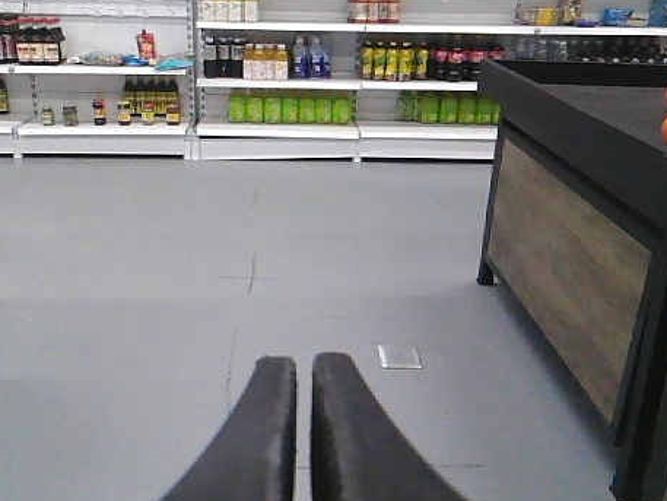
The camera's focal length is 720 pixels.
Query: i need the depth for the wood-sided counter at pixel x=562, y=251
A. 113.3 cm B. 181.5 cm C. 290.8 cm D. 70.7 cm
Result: B.
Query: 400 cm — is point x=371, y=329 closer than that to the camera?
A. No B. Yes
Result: B.
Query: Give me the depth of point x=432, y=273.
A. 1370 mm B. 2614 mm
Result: B.
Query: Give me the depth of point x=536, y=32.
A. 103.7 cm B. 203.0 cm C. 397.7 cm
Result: C.
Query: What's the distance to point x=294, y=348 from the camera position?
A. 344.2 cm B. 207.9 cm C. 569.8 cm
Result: B.
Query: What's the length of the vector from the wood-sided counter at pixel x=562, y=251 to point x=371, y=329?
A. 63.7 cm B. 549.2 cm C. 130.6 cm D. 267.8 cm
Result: A.
